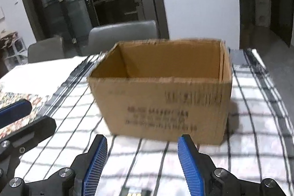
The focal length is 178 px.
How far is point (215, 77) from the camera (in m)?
0.371
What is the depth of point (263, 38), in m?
2.271
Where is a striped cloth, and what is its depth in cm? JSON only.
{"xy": [260, 151], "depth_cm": 26.3}
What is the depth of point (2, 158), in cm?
8.1
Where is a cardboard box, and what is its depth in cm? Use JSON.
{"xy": [163, 105], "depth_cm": 27.2}
